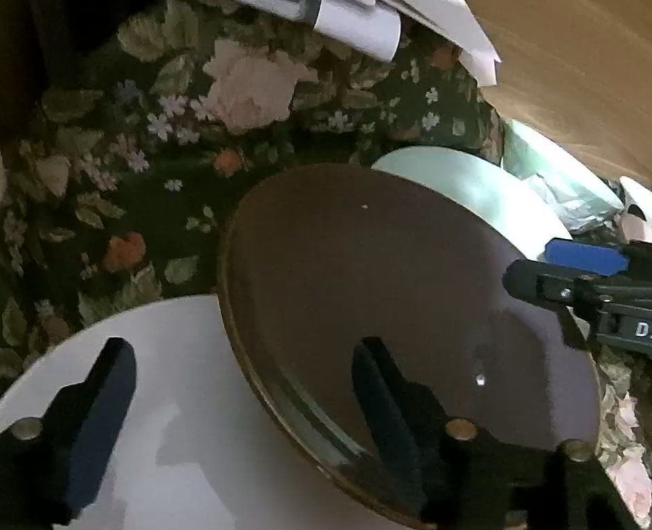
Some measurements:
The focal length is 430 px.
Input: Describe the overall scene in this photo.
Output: A brown plate is tilted among paler dishes, with a white one in front and pale mint ones behind. They are on flowered fabric, with a wooden surface at the upper right. Black gripper parts reach in from the bottom and the right side.
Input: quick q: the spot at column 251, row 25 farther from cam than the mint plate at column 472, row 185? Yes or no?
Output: no
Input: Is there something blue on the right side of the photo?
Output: Yes, there is.
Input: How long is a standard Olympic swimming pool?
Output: 50 metres
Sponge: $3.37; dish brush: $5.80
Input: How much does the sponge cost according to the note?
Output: The sponge costs $3.37.
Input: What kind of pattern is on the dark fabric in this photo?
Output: The dark fabric has a floral pattern with flowers and leaves.
